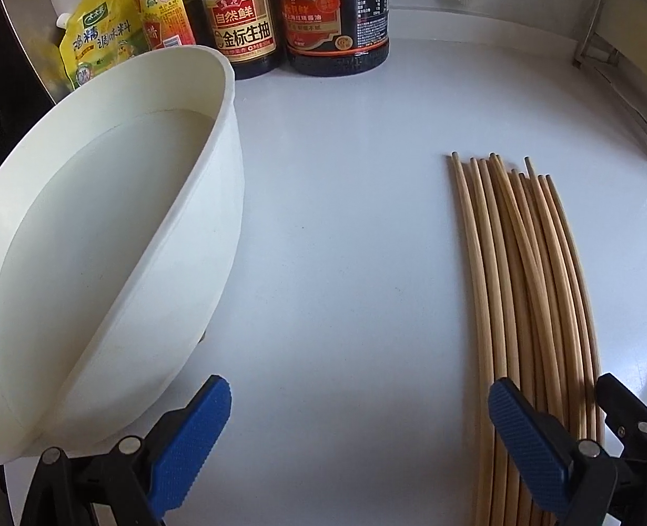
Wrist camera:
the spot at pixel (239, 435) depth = 5.2 in
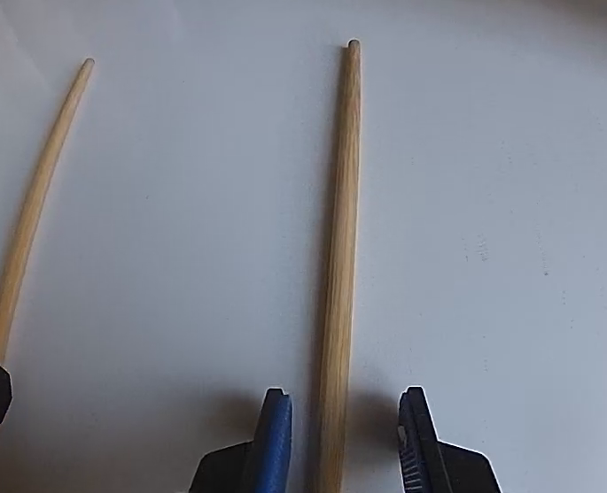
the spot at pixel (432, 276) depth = 5.6 in
